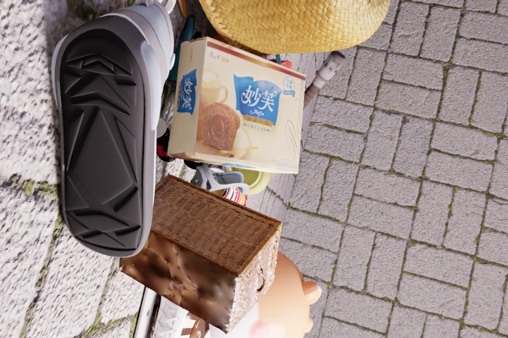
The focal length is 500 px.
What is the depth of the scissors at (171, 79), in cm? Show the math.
Opposite edges: (194, 18), (161, 117)
Actual size across the line of sight: about 14.4 cm
Size in pixels = sqrt((194 - 161)^2 + (117 - 18)^2) = 104 px
Depth = focal length * actual size / size in pixels = 500 * 14.4 / 104 = 69.2 cm
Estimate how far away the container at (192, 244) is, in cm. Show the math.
Opposite edges: (151, 227), (272, 282)
Actual size across the line of sight: about 17.7 cm
Size in pixels = sqrt((272 - 151)^2 + (282 - 227)^2) = 133 px
Depth = focal length * actual size / size in pixels = 500 * 17.7 / 133 = 66.5 cm
